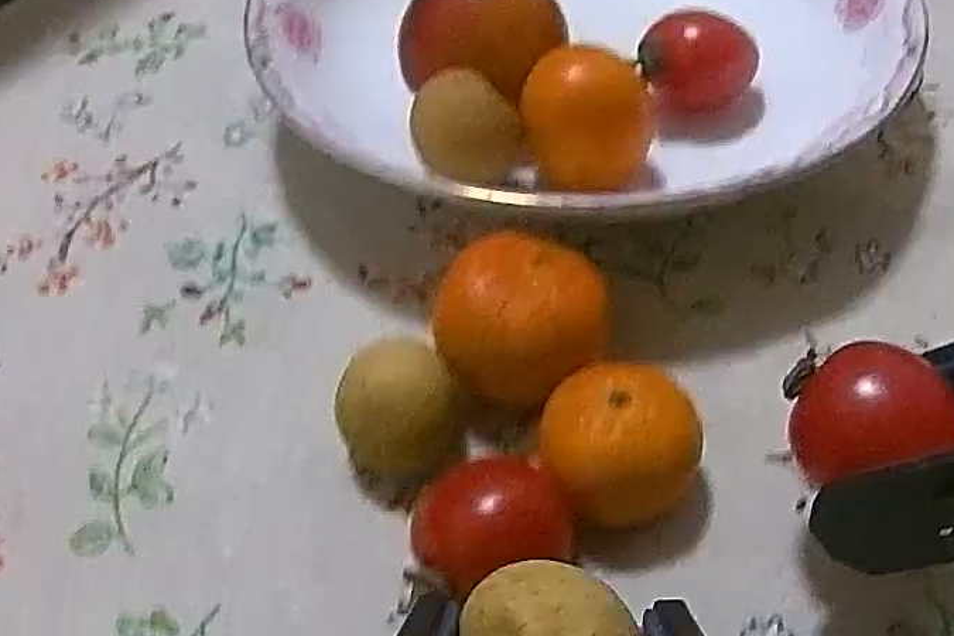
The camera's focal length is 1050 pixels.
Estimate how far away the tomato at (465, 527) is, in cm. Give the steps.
Physical size ≈ 2.8 cm
Edges: (412, 545), (563, 494)
Size in pixels = √((563 − 412)² + (545 − 494)²) = 159 px
Distance = focal length × physical size / size in pixels = 1050 × 2.8 / 159 = 18.5 cm
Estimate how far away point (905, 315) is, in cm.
23.1
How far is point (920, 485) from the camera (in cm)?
15.1
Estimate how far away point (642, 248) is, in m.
0.246
